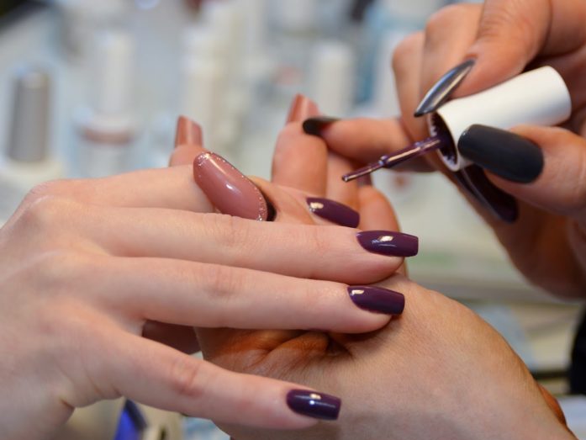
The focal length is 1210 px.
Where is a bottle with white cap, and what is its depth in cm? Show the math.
Location: (108, 108)
Opposite edges: (102, 175), (117, 30)
Size in the image = √((117 - 102)² + (175 - 30)²) = 146 px
Physical size ≈ 5.9 cm
Depth = focal length · physical size / size in the image = 1210 · 5.9 / 146 = 48.9 cm
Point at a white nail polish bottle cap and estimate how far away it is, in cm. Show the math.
Location: (505, 108)
Opposite edges: (433, 134), (566, 87)
Size in the image = √((566 - 433)² + (134 - 87)²) = 141 px
Physical size ≈ 3.8 cm
Depth = focal length · physical size / size in the image = 1210 · 3.8 / 141 = 32.6 cm
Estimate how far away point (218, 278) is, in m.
0.277
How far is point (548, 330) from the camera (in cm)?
50.7
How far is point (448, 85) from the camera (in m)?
0.332
